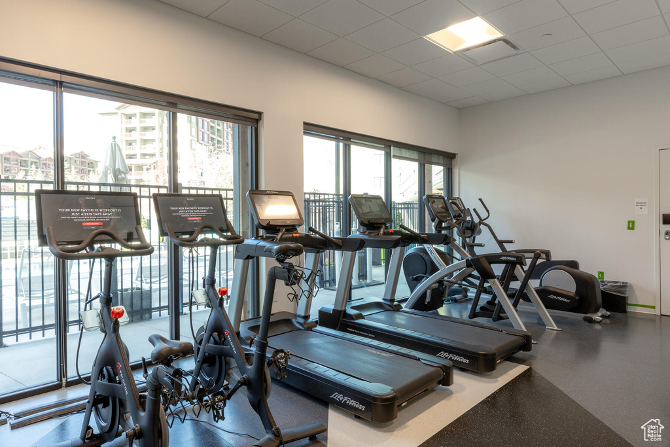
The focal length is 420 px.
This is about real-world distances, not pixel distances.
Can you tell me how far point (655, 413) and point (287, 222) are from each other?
9.01ft

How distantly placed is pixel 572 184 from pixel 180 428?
5809 millimetres

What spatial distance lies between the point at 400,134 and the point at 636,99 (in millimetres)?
3048

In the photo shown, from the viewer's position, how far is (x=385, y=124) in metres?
5.70

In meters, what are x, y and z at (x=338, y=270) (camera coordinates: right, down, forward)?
(0.05, 0.64, 5.61)

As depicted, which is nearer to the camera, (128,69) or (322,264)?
(128,69)

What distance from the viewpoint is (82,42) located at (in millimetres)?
3033

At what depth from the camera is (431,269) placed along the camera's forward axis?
525 cm

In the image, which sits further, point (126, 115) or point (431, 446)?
point (126, 115)

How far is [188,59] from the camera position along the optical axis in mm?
3633

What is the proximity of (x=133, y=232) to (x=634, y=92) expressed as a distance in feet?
20.2

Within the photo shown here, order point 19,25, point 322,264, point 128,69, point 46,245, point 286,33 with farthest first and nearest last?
point 322,264 → point 286,33 → point 128,69 → point 19,25 → point 46,245

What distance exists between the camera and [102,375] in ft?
6.85

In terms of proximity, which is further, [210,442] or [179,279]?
[179,279]

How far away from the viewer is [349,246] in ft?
12.3

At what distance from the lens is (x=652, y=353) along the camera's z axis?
373cm

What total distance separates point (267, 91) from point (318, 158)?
1.11 m

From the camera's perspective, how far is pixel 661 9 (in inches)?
146

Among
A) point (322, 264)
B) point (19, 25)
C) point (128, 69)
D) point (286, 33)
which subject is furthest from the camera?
point (322, 264)

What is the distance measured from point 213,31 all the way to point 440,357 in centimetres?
345

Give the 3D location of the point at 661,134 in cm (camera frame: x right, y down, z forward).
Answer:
(410, -112, 522)

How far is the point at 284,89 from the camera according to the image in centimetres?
443

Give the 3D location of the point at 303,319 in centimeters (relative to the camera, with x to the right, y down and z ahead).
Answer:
(-28, 88, 380)
